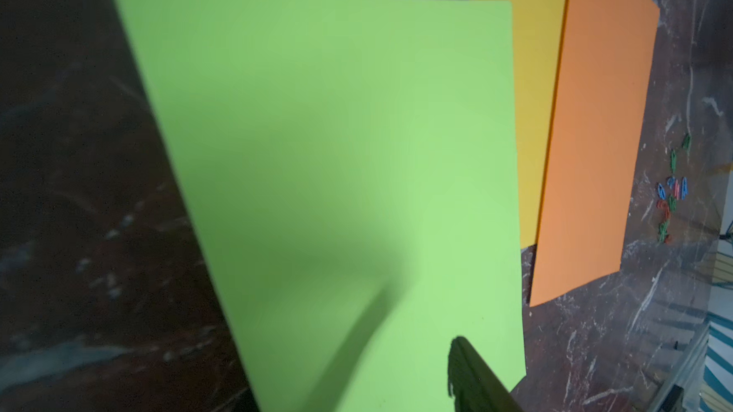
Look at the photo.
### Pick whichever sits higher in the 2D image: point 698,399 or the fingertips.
The fingertips.

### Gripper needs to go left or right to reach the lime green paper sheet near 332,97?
Left.

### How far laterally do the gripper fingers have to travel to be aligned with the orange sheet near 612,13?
0.16 metres to the right.

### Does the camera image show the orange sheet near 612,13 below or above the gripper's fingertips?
Above.

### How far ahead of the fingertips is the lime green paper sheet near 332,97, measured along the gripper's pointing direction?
0.03 metres.

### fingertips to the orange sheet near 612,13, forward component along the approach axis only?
0.16 metres.

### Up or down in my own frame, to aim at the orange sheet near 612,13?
Up.

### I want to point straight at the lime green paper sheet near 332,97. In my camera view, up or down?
Up.

